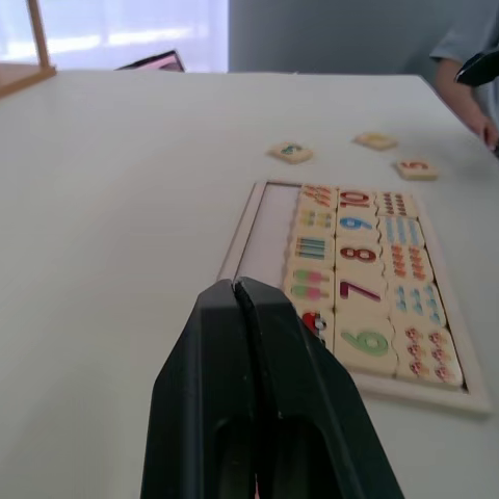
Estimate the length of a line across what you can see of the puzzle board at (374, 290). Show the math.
Real span ≈ 13.1 cm
Edge pixels: (223, 264), (457, 305)
Apparent span = sqrt((457 - 223)^2 + (305 - 264)^2) = 238 px
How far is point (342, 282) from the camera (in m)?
0.231
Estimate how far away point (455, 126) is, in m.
0.453
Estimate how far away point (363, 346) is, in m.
0.192
